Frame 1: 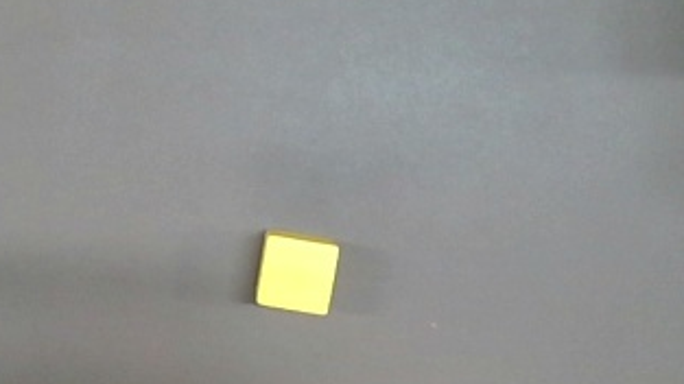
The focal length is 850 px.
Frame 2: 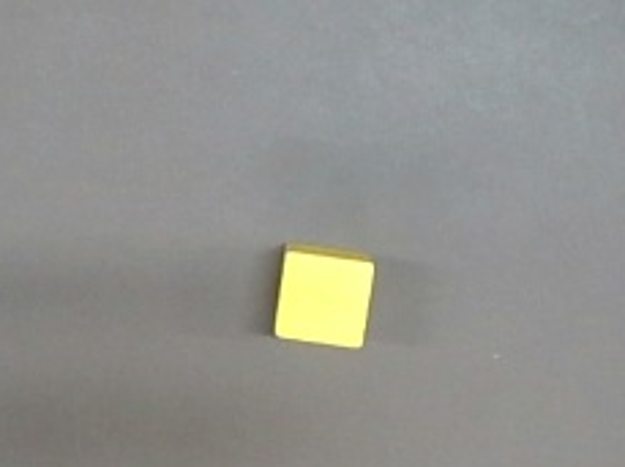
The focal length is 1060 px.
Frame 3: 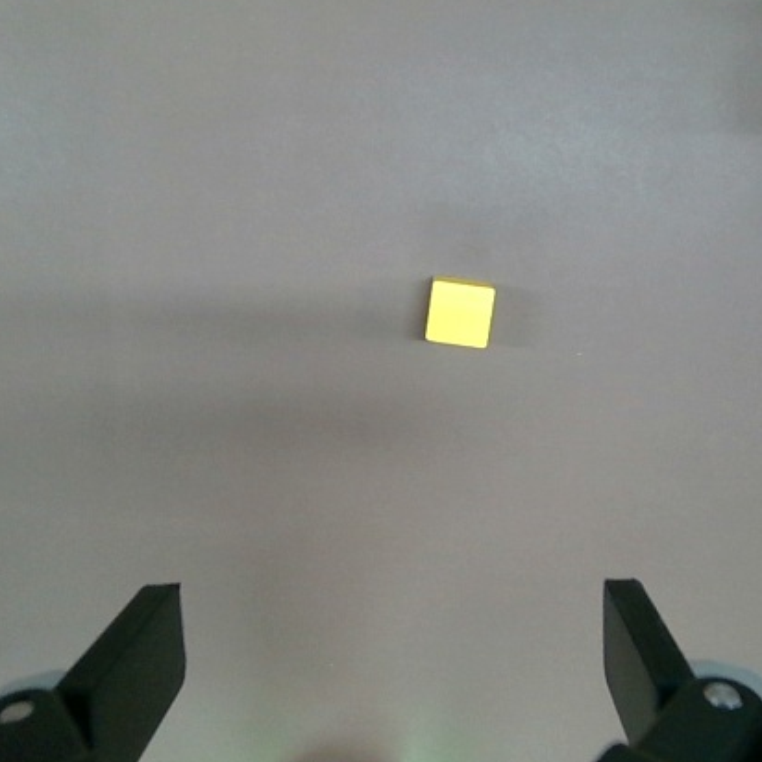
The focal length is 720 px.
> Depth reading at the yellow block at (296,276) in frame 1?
58 cm.
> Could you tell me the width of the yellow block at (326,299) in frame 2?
5 cm.
